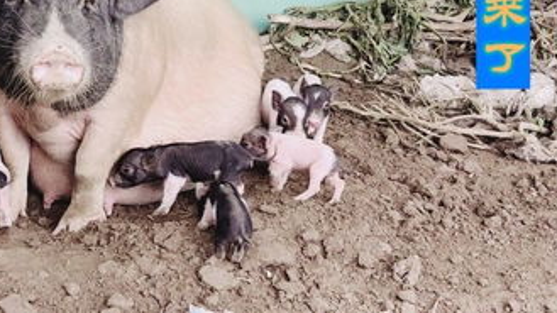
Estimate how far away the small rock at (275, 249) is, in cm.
372.9
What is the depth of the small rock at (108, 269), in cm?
363.7
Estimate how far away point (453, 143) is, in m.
4.645
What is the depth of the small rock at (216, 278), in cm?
358.1
